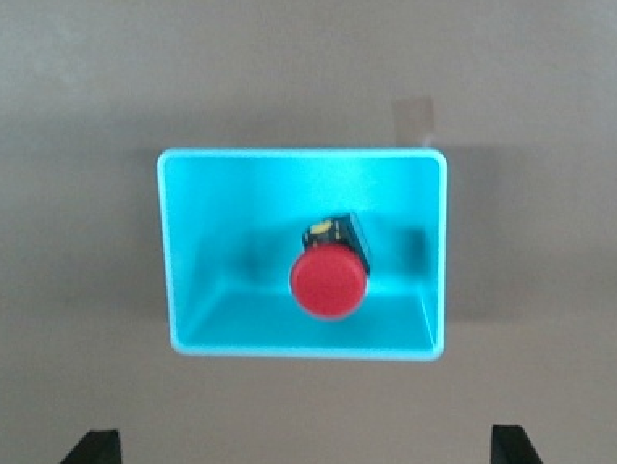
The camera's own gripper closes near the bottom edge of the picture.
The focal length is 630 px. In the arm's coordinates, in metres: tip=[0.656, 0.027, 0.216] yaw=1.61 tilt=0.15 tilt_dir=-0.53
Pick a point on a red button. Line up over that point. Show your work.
Red button: at (328, 275)
Going straight down, the gripper lands at: (352, 269)
Error right in the image ≈ -0.011 m
Error up in the image ≈ -0.004 m
Image right, in the arm's axes = (cos(yaw), sin(yaw)) = (cos(1.61), sin(1.61)) = (-0.039, 0.999)
Image up, in the arm's axes = (-sin(yaw), cos(yaw)) = (-0.999, -0.039)
Move = error right × image right + error up × image up = -0.011 × (-0.039, 0.999) + (-0.004) × (-0.999, -0.039) = (0.004, -0.011) m
Target = tip + move = (0.656, 0.027) + (0.004, -0.011) = (0.660, 0.016) m
Length of the move = √(0.004² + (-0.011)²) = 0.012 m
Lined up to begin with (within 0.02 m)? 0.012 < 0.02, so yes
